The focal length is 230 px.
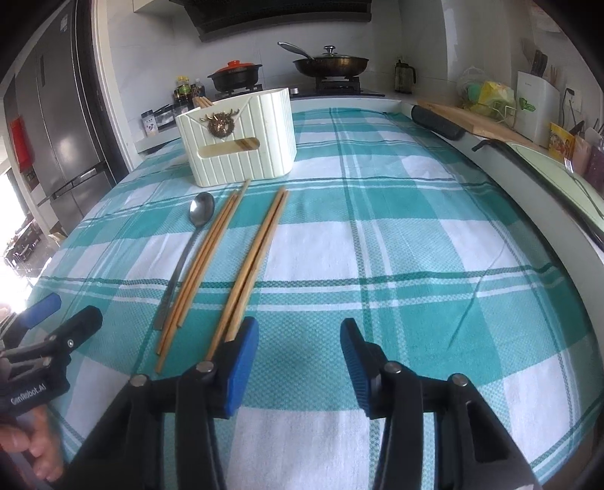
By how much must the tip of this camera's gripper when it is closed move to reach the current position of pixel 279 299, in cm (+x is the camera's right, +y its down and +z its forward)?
(-1.5, -0.8, 4.2)

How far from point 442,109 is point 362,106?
1.008 ft

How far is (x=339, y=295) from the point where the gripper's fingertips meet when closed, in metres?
0.05

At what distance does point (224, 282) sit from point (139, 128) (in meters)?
0.99

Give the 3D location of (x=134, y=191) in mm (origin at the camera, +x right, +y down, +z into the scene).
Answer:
(-358, -151, 397)

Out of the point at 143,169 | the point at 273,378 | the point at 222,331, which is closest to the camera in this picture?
the point at 273,378

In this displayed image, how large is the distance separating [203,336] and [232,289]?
4.5 centimetres

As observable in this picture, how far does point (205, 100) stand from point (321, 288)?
15.06 inches

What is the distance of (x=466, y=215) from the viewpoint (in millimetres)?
214

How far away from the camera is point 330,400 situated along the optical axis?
0.375 feet

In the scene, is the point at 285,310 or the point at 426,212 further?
the point at 426,212

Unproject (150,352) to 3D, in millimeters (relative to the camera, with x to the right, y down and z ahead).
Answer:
(-115, 71, 143)

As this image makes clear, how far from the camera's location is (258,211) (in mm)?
258

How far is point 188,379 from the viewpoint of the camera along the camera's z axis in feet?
0.22

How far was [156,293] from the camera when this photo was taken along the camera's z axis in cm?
18.6

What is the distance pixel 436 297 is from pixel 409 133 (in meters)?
0.46

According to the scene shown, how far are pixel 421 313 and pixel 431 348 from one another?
1.13 inches

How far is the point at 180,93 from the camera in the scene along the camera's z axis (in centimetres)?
86.3

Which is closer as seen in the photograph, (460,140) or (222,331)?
(222,331)

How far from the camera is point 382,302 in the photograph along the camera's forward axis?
158mm

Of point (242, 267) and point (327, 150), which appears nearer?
point (242, 267)

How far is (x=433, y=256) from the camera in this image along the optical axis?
18.0cm

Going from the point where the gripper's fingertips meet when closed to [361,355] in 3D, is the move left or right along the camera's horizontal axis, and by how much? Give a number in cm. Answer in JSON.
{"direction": "right", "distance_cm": 2.3}

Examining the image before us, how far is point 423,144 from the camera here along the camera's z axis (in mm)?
382

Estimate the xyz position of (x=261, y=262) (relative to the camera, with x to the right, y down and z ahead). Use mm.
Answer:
(-32, 2, 199)

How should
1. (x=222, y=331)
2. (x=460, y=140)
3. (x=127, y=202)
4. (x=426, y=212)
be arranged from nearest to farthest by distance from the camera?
(x=222, y=331), (x=426, y=212), (x=460, y=140), (x=127, y=202)

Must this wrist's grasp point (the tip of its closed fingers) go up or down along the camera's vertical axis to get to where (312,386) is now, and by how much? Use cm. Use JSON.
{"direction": "down", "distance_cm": 3.7}
